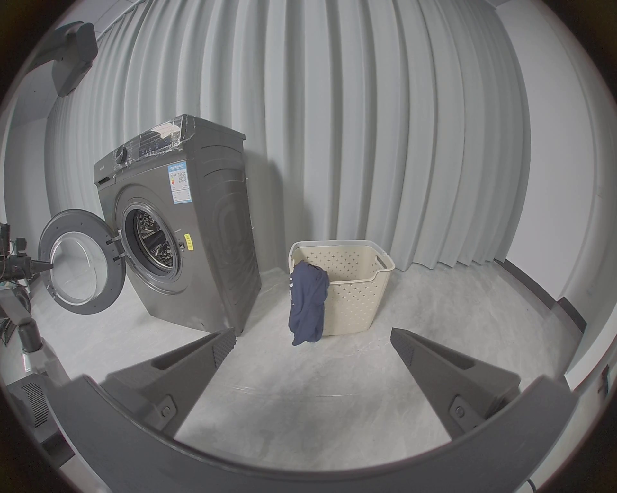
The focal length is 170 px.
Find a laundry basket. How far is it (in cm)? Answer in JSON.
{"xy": [361, 282], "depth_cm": 55.0}
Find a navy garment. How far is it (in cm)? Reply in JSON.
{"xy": [308, 301], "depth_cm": 48.4}
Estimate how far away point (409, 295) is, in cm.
88.9
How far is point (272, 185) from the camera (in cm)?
90.8
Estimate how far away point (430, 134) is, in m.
0.689
